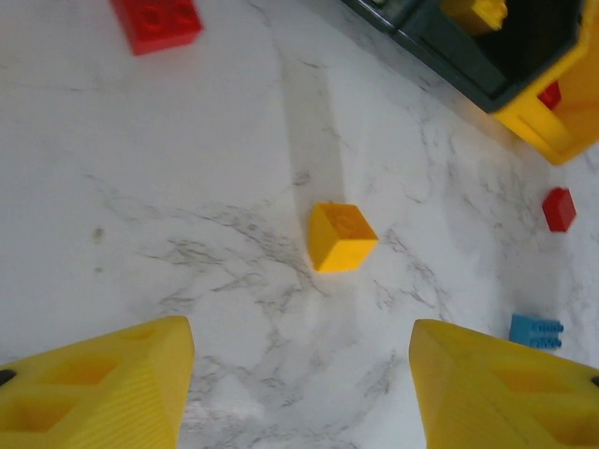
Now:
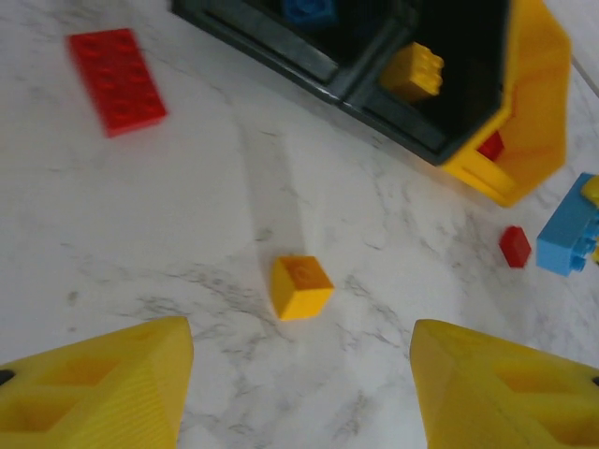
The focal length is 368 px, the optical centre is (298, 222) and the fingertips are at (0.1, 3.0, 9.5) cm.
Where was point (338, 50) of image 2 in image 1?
out of view
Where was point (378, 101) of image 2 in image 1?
[437, 30]
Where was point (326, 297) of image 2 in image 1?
[368, 250]
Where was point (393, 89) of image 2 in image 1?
[454, 17]
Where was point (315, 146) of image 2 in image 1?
[360, 83]
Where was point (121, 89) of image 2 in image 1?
out of view
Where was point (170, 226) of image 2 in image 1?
[203, 163]
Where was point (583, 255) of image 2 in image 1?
out of view
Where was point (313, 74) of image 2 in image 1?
out of view
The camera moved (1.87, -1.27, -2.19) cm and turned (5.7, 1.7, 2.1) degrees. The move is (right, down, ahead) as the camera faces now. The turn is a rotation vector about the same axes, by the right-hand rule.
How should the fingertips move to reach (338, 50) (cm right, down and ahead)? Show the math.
Same point in image 1: out of view, so can't triangulate
Estimated depth ≈ 24.7 cm
Right of the camera ≈ 2.7 cm
Down from the camera ≈ -11.7 cm
Offset = (right, down, depth) − fingertips = (2.7, -11.7, 24.7) − (0.1, 3.0, 9.5) = (2.6, -14.7, 15.2) cm
Between the fingers? no
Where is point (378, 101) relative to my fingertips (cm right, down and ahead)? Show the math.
Same point in image 1: (437, 30)
Lens distortion: small
With the camera's turn undone = (437, 30) rotated by (-5.7, -1.7, -2.1) degrees = (413, 72)
Parallax in x = 413 − 378 = 35 px
Pixels from centre = 413 − 298 = 115 px
Depth = (focal length × move right − pixels from centre × move ahead) ÷ parallax = (368 × 1.87 − 115 × (-2.19)) ÷ 35 = (688.16 − (-251.85)) ÷ 35 = 940.01 ÷ 35 = 26.9 cm
Right of the camera = (x − centre x) × depth ÷ focal length = (378 − 298) × 26.9 ÷ 368 = 5.8 cm
Down from the camera = (y − centre y) × depth ÷ focal length = (101 − 222) × 26.9 ÷ 368 = -8.8 cm
Offset = (right, down, depth) − fingertips = (5.8, -8.8, 26.9) − (0.1, 3.0, 9.5) = (5.7, -11.8, 17.4) cm
Between the fingers? no
